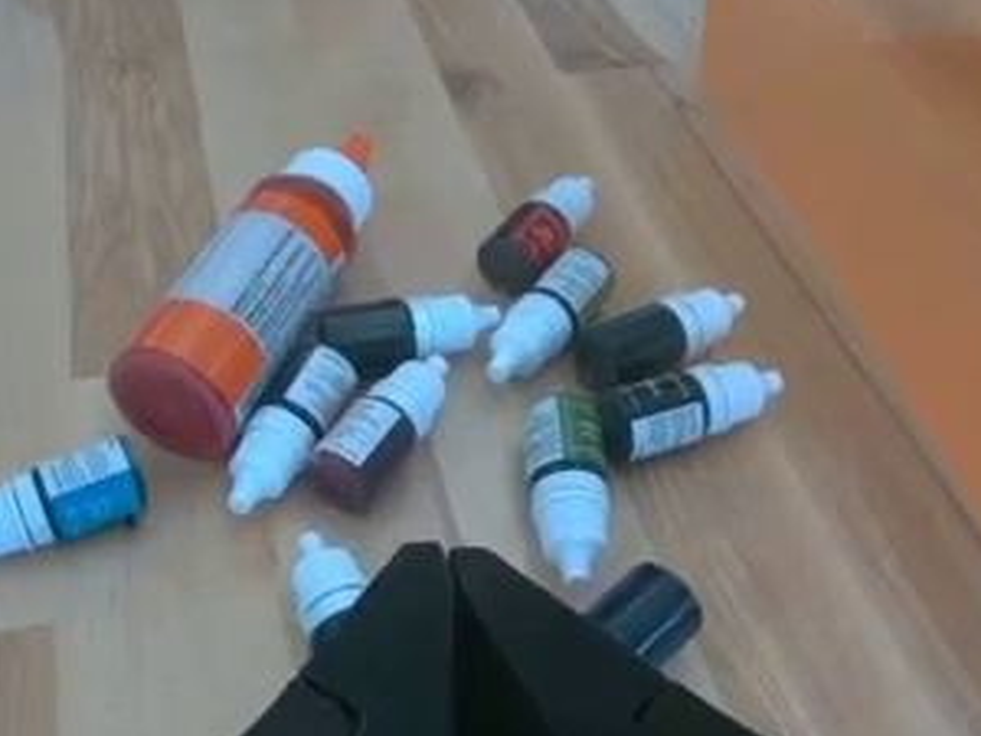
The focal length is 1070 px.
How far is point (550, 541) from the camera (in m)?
0.238
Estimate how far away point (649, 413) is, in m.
0.255
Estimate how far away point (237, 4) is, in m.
0.418
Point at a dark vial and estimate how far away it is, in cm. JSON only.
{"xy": [655, 335], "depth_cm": 27.5}
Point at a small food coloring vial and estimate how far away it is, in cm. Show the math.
Location: (73, 495)
Endpoints: (24, 472), (52, 546)
Span in pixels = √((52 − 24)² + (546 − 472)²) = 79 px
Real span ≈ 1.8 cm
Depth = focal length × real span ÷ span in pixels = 1070 × 1.8 ÷ 79 = 24.4 cm
